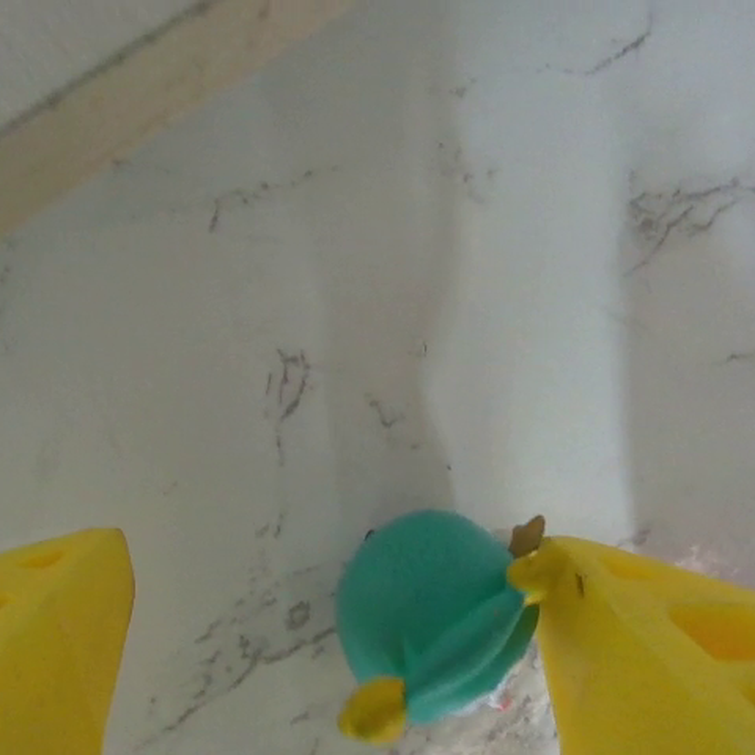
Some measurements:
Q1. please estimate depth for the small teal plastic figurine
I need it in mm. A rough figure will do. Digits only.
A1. 78

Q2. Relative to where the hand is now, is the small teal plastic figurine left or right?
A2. right

